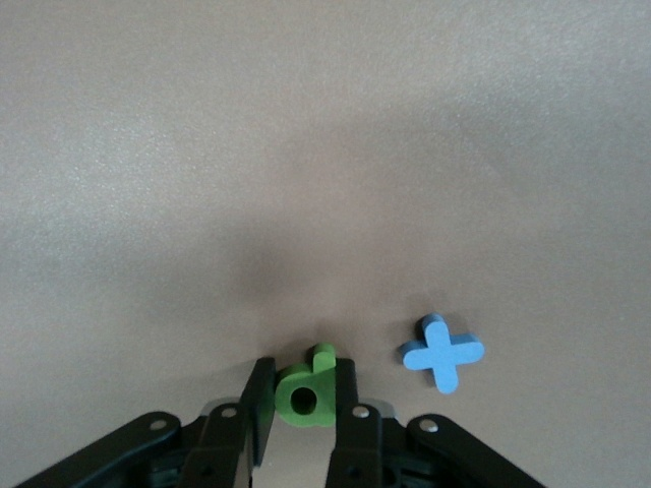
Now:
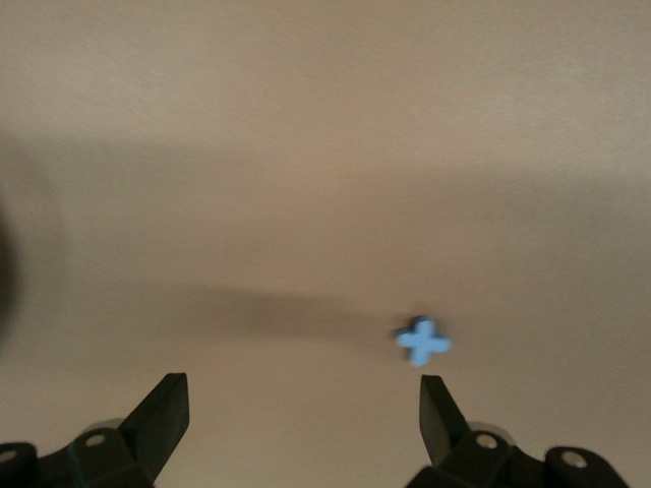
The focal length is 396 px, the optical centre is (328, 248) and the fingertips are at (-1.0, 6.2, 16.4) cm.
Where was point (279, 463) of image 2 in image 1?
out of view
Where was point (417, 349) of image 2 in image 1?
[439, 368]
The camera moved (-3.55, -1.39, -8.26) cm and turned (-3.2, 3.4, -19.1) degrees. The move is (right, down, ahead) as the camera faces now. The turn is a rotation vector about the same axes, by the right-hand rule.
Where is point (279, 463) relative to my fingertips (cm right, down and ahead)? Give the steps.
Same point in image 1: out of view, so can't triangulate
Depth by eye ≈ 26.8 cm
Right of the camera ≈ -3.4 cm
Down from the camera ≈ 14.7 cm
From the fingertips = (right, down, depth) − fingertips = (-3.4, 14.7, 26.8) − (-1.0, 6.2, 16.4) = (-2.4, 8.5, 10.4) cm
Is that point where the fingertips would close? no
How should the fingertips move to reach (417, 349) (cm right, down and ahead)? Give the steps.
Same point in image 1: (439, 368)
Lens distortion: small
Corrected for the turn = (439, 368) rotated by (3.2, -3.4, 19.1) degrees = (373, 368)
Shift in x = 373 − 417 = -44 px
Pixels from centre = 373 − 328 = 45 px
Depth = (focal length × move right − pixels from centre × move ahead) / shift = (396 × (-3.55) − 45 × (-8.26)) / (-44) = (-1405.8 − (-371.7)) / (-44) = -1034.1 / (-44) = 23.5 cm
Right of the camera = (x − centre x) × depth / focal length = (417 − 328) × 23.5 / 396 = 5.3 cm
Down from the camera = (y − centre y) × depth / focal length = (349 − 248) × 23.5 / 396 = 6.0 cm
From the fingertips = (right, down, depth) − fingertips = (5.3, 6.0, 23.5) − (-1.0, 6.2, 16.4) = (6.3, -0.2, 7.1) cm
Is that point where the fingertips would close? no
